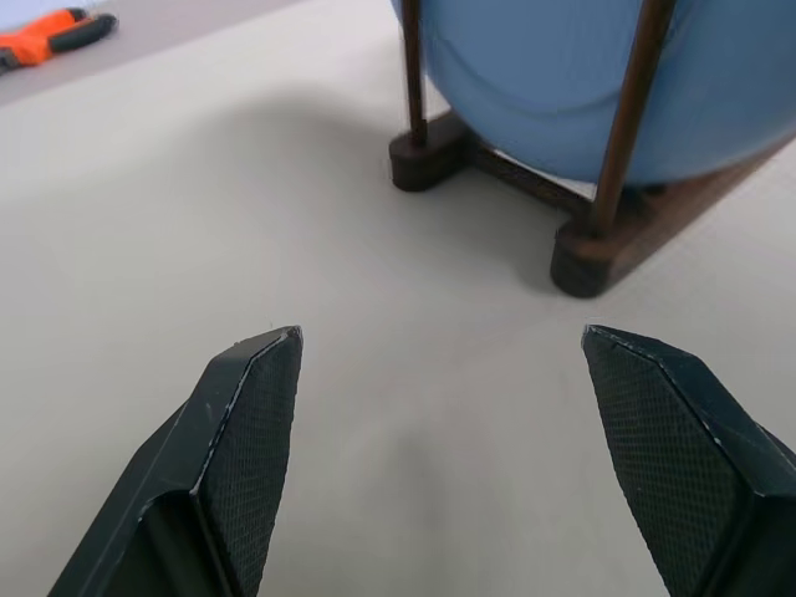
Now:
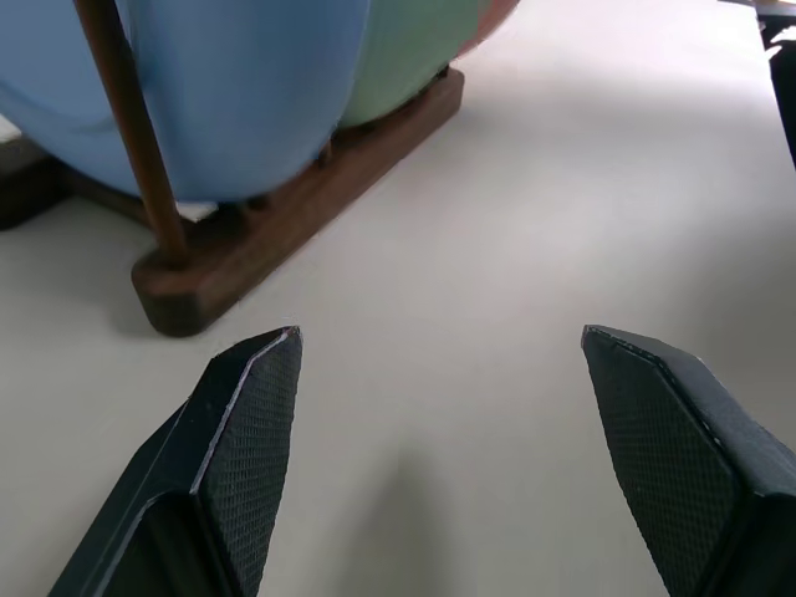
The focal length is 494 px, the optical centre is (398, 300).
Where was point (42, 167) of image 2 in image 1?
[460, 140]
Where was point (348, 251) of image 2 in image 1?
[731, 243]
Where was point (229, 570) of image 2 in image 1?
on the gripper
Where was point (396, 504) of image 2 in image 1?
out of view
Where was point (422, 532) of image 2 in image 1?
out of view
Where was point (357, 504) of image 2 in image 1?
hidden
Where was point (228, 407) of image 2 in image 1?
on the gripper
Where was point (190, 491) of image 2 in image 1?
on the gripper
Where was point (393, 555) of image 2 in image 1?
out of view
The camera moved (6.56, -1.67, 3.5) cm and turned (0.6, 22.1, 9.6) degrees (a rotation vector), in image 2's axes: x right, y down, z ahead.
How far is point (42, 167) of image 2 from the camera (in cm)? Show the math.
Same point in image 1: (460, 140)
Lens distortion: small
With the camera's turn undone = (460, 140) rotated by (-0.6, -22.1, -9.6) degrees = (238, 148)
Parallax in x = 238 - 42 = 196 px
Pixels from centre = 238 - 398 = -160 px
Depth = (focal length * move right - pixels from centre * move ahead) / parallax = (494 * 6.56 - (-160) * 3.5) / 196 = (3240.64 - (-560)) / 196 = 3800.64 / 196 = 19.4 cm
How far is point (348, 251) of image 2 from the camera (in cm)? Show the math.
Same point in image 1: (731, 243)
Lens distortion: small
With the camera's turn undone = (731, 243) rotated by (-0.6, -22.1, -9.6) degrees = (491, 224)
Parallax in x = 491 - 348 = 143 px
Pixels from centre = 491 - 398 = 93 px
Depth = (focal length * move right - pixels from centre * move ahead) / parallax = (494 * 6.56 - 93 * 3.5) / 143 = (3240.64 - 325.5) / 143 = 2915.14 / 143 = 20.4 cm
